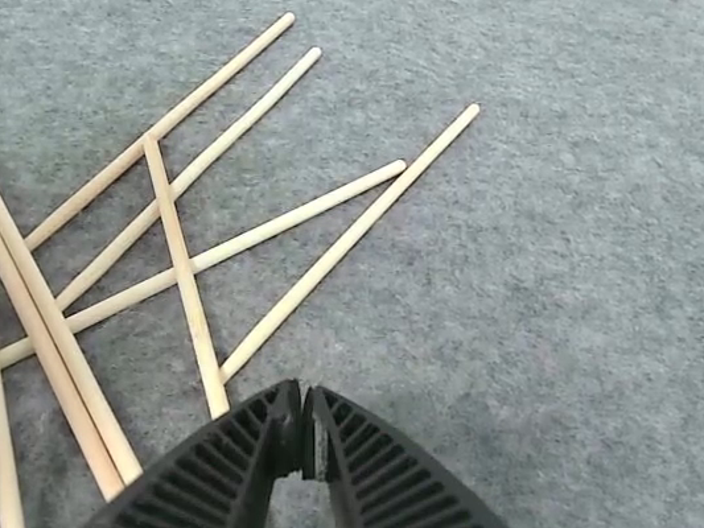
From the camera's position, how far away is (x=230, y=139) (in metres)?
0.254

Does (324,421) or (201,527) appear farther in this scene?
(324,421)

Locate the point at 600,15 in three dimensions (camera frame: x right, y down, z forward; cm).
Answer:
(14.0, -14.0, 34.3)

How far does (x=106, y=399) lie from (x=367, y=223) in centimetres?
11.3

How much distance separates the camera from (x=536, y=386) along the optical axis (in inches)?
8.20

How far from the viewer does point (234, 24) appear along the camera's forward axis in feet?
0.994

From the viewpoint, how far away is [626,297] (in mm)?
233

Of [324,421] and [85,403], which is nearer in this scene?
[324,421]

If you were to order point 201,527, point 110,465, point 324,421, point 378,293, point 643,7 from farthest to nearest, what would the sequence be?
point 643,7 > point 378,293 > point 110,465 > point 324,421 > point 201,527

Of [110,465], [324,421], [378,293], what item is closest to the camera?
[324,421]

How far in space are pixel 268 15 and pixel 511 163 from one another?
147 mm

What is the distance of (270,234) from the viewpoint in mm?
228

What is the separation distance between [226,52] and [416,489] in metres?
0.248

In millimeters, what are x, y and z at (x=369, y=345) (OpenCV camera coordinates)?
(6, 29, 209)

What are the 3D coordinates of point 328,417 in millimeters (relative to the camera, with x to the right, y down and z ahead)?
(-5, 31, 120)

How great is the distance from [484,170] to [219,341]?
0.449 ft

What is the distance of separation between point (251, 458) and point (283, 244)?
12.9cm

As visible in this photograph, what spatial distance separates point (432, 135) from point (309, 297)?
0.103 m

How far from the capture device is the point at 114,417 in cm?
17.9

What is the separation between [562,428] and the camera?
200 millimetres

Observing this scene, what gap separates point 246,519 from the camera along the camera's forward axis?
3.80 inches

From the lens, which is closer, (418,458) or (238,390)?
(418,458)

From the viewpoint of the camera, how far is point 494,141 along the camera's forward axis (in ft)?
0.895
